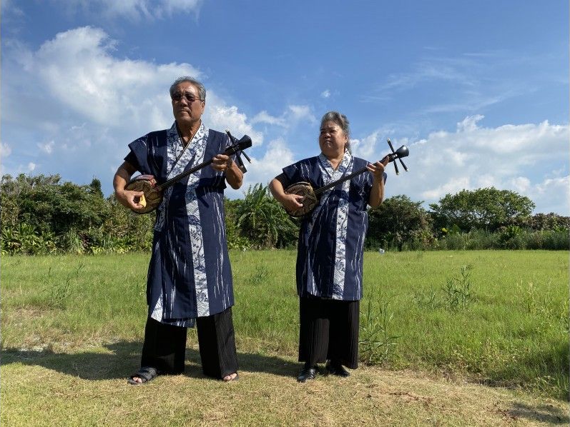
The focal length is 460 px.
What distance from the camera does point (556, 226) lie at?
22807 mm

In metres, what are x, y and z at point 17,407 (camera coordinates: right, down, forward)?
(-1.64, 1.19, 2.84)

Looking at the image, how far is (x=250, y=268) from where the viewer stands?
30.0ft

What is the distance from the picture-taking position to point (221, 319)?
134 inches

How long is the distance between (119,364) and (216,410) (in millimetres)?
1284

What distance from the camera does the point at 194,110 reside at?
3.32 meters

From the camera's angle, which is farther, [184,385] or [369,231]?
[369,231]

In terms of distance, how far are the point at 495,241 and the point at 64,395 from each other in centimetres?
1943

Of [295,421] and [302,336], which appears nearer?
[295,421]

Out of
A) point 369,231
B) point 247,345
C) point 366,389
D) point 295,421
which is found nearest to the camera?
point 295,421

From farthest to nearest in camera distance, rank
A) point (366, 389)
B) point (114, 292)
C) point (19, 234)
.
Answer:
point (19, 234) > point (114, 292) > point (366, 389)

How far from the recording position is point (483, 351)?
12.3 feet

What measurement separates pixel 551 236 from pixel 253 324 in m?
17.4

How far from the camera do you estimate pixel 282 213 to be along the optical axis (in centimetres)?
1709

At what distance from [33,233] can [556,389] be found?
40.9 ft

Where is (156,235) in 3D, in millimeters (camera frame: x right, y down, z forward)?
(-930, 157, 3341)

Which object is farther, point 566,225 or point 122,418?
point 566,225

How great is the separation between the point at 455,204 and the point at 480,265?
22342 mm

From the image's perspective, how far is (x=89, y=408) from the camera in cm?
284

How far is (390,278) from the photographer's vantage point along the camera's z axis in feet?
25.1

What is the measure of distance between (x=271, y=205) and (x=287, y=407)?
14.0 m

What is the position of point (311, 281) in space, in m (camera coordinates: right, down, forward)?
(0.19, 0.49, 3.33)

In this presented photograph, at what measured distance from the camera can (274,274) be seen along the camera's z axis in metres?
8.25
